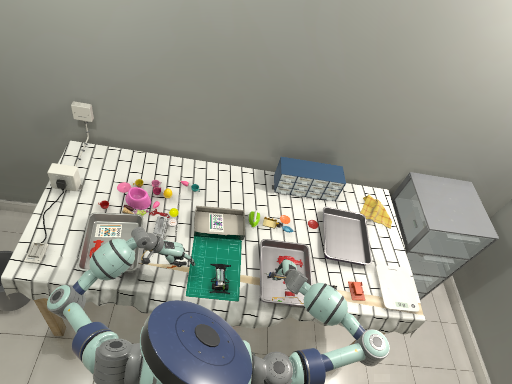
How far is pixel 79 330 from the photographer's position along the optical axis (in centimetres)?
108.6

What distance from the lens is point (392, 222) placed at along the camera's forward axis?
2.004 m

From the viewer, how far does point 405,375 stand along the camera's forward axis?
7.397 ft

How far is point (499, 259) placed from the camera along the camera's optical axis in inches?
90.58

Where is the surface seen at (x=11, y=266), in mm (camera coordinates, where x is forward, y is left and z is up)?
(1441, 943, -287)

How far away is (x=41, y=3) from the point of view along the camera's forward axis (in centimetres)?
142.9

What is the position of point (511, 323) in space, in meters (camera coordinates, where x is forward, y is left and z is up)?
(2.152, -1.471, -0.757)

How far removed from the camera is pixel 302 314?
159.3 cm

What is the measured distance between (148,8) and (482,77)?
1439mm

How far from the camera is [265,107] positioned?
70.19 inches

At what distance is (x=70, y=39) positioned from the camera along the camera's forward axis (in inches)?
60.51

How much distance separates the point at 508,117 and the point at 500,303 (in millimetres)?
1147

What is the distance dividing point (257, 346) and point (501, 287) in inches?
59.46

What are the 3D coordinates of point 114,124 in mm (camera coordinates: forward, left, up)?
(1874, 709, 338)

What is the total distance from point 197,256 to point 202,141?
63.3cm

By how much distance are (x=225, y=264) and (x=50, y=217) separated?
2.556 feet

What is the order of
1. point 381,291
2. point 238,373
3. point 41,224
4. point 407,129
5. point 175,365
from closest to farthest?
1. point 175,365
2. point 238,373
3. point 41,224
4. point 381,291
5. point 407,129

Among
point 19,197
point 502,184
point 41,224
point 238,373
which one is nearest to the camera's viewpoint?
point 238,373

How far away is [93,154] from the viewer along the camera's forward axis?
1.879 meters

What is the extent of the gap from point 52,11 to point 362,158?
1.574 meters

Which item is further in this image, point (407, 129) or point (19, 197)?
point (19, 197)

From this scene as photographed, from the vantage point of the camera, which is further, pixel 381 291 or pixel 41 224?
pixel 381 291
